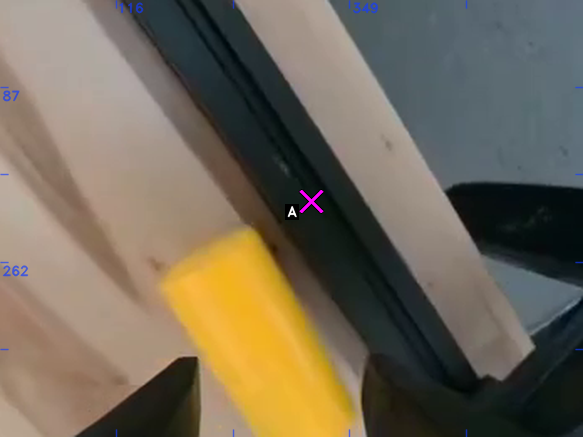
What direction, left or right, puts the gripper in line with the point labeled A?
right
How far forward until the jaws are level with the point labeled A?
approximately 5.8 centimetres
